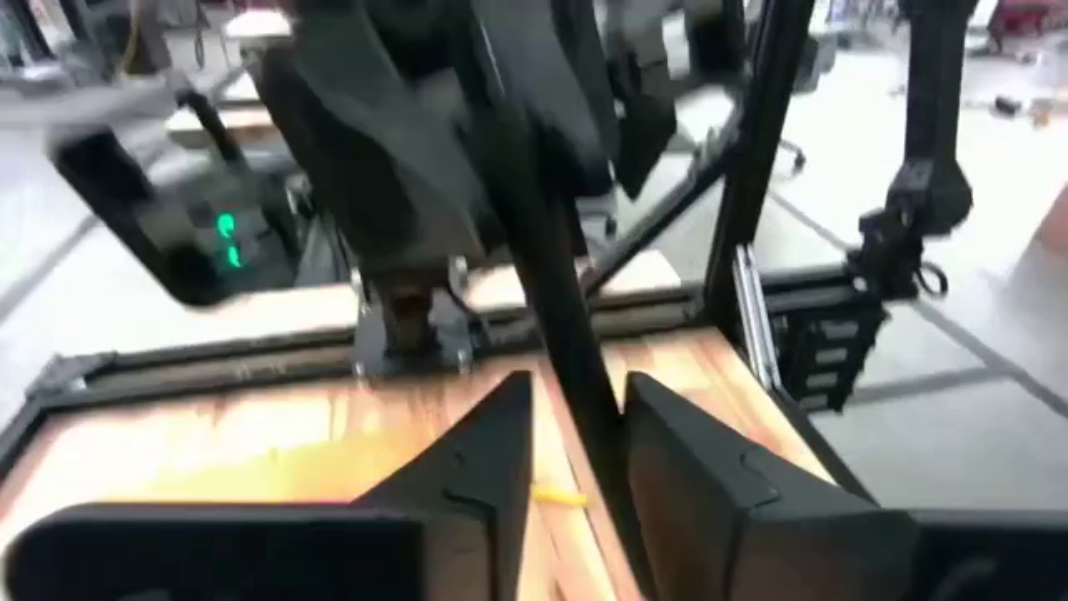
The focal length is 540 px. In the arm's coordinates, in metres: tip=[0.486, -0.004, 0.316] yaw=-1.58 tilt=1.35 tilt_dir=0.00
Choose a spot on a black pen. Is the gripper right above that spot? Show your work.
Black pen: at (566, 336)
Spot straight below the gripper: (587, 399)
Gap right in the picture ≈ -0.004 m
Gap up in the picture ≈ 0.000 m
Picture right, in the arm's axes = (cos(yaw), sin(yaw)) = (cos(-1.58), sin(-1.58)) = (-0.009, -1.000)
Picture up, in the arm's axes = (-sin(yaw), cos(yaw)) = (1.000, -0.009)
Move = gap right × picture right + gap up × picture up = -0.004 × (-0.009, -1.000) + 0.000 × (1.000, -0.009) = (0.000, 0.004) m
New position = tip + move = (0.486, -0.004) + (0.000, 0.004) = (0.486, 0.000) m
Length of the move = √(0.000² + 0.004²) = 0.004 m
Lined up (within 0.02 m)? 0.004 < 0.02, so yes
